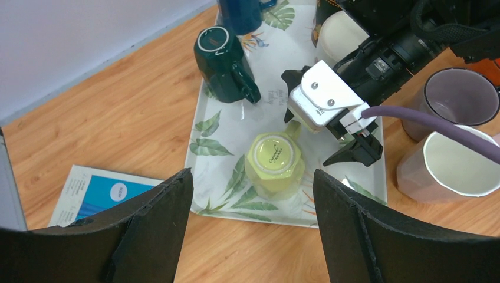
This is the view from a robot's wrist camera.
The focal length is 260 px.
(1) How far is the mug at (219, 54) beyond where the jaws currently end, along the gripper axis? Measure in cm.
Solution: 24.5 centimeters or so.
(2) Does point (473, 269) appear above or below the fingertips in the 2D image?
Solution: In the 2D image, point (473, 269) is below the fingertips.
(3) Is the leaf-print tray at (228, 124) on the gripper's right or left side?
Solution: Left, as far as I can tell.
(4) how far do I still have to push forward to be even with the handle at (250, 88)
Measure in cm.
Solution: About 23.3 centimeters along the axis.
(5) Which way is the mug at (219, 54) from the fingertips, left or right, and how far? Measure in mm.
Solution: 49 millimeters to the left, approximately.
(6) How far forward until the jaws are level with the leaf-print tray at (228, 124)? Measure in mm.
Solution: 225 millimeters.
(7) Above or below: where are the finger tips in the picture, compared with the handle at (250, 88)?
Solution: In the picture, the finger tips are below the handle at (250, 88).
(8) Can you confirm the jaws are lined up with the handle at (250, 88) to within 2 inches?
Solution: No
